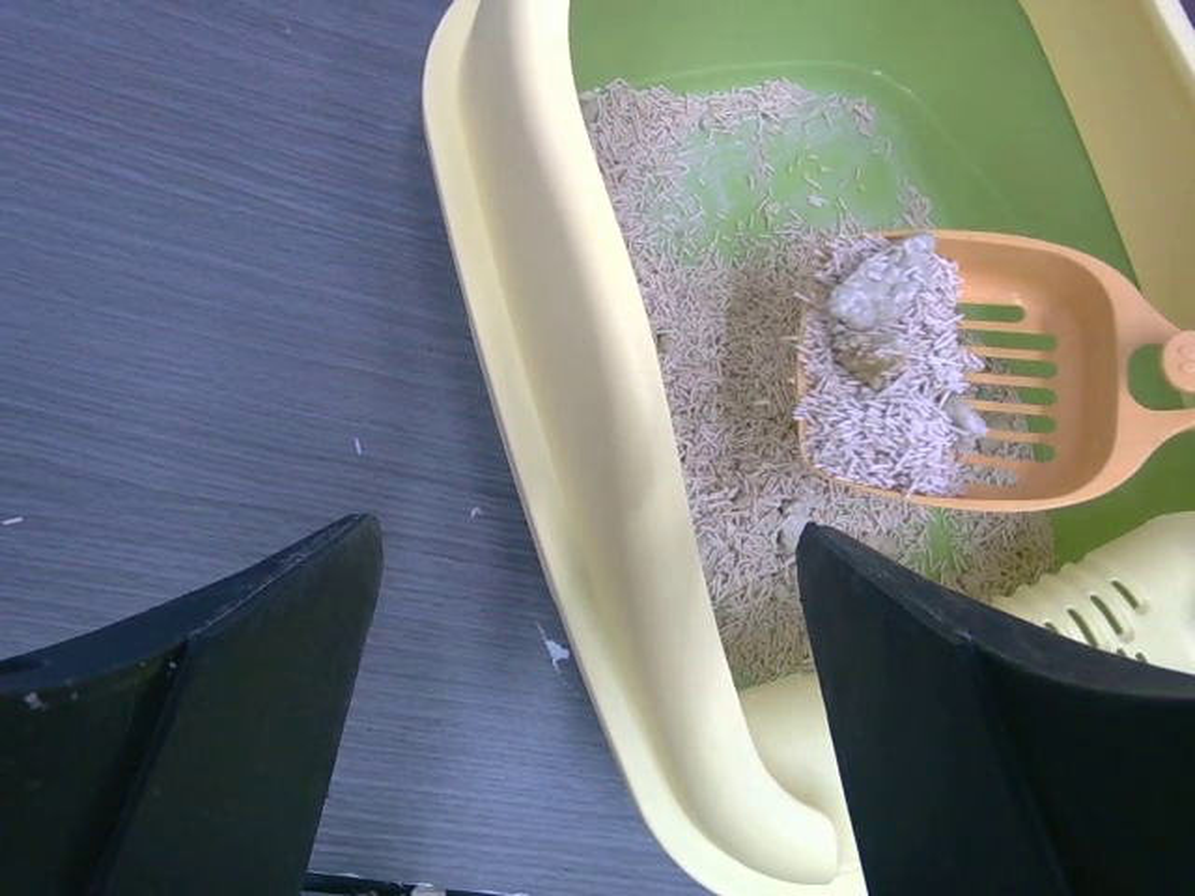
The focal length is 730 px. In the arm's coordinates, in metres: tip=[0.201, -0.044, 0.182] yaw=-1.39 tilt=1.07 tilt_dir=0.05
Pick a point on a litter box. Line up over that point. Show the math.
Litter box: pixel (1039, 112)
Where the gripper would land: (503, 557)
Gap right in the image ≈ 0.241 m
Gap up in the image ≈ 0.209 m
Image right, in the arm's axes = (cos(yaw), sin(yaw)) = (cos(-1.39), sin(-1.39)) = (0.180, -0.984)
Image up, in the arm's axes = (-sin(yaw), cos(yaw)) = (0.984, 0.180)
Move = gap right × image right + gap up × image up = 0.241 × (0.180, -0.984) + 0.209 × (0.984, 0.180) = (0.249, -0.200) m
Goal = tip + move = (0.201, -0.044) + (0.249, -0.200) = (0.450, -0.244) m
Length of the move = √(0.249² + (-0.200)²) = 0.319 m
Already lined up (within 0.02 m)? 0.319 ≥ 0.02, so no
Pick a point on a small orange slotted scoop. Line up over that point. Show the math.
Small orange slotted scoop: pixel (1076, 307)
Where the gripper would land: (503, 557)
Gap right in the image ≈ 0.194 m
Gap up in the image ≈ 0.089 m
Image right, in the arm's axes = (cos(yaw), sin(yaw)) = (cos(-1.39), sin(-1.39)) = (0.180, -0.984)
Image up, in the arm's axes = (-sin(yaw), cos(yaw)) = (0.984, 0.180)
Move = gap right × image right + gap up × image up = 0.194 × (0.180, -0.984) + 0.089 × (0.984, 0.180) = (0.122, -0.175) m
Goal = tip + move = (0.201, -0.044) + (0.122, -0.175) = (0.323, -0.219) m
Length of the move = √(0.122² + (-0.175)²) = 0.213 m
Already lined up (within 0.02 m)? 0.213 ≥ 0.02, so no
